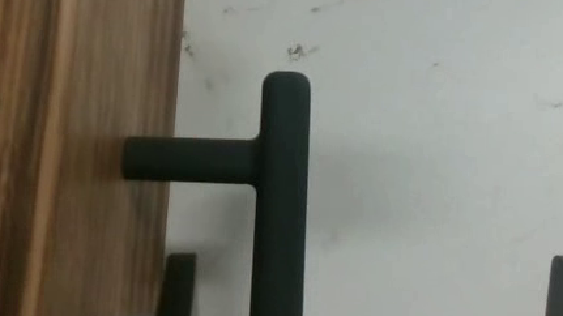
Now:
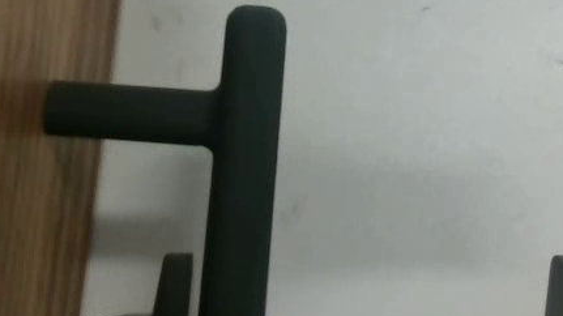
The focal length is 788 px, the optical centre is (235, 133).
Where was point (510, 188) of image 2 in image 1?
[511, 214]
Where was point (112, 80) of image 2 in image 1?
[174, 134]
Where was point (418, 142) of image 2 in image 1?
[431, 178]
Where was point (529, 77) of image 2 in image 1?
[524, 119]
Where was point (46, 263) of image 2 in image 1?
[127, 283]
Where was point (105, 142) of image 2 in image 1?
[168, 185]
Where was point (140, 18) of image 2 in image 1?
[194, 81]
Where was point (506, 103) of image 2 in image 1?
[505, 142]
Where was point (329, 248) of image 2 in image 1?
[359, 269]
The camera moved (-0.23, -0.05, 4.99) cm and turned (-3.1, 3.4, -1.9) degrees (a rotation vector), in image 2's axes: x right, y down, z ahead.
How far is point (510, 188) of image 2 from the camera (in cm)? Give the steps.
Match in image 1: (511, 214)
Lens distortion: small
Corrected for the turn = (511, 214) rotated by (3.1, -3.4, 1.9) degrees = (456, 178)
Disparity in x = 456 - 510 = -54 px
Pixels from centre = 456 - 235 = 221 px
Depth = (focal length · move right - pixels from centre · move ahead) / disparity = (788 · (-0.23) - 221 · 4.99) / (-54) = (-181.24 - 1102.79) / (-54) = -1284.03 / (-54) = 23.8 cm
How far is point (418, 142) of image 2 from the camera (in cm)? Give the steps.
Match in image 1: (431, 178)
Lens distortion: small
Corrected for the turn = (431, 178) rotated by (3.1, -3.4, 1.9) degrees = (381, 141)
Disparity in x = 381 - 418 = -37 px
Pixels from centre = 381 - 235 = 146 px
Depth = (focal length · move right - pixels from centre · move ahead) / disparity = (788 · (-0.23) - 146 · 4.99) / (-37) = (-181.24 - 728.54) / (-37) = -909.78 / (-37) = 24.6 cm
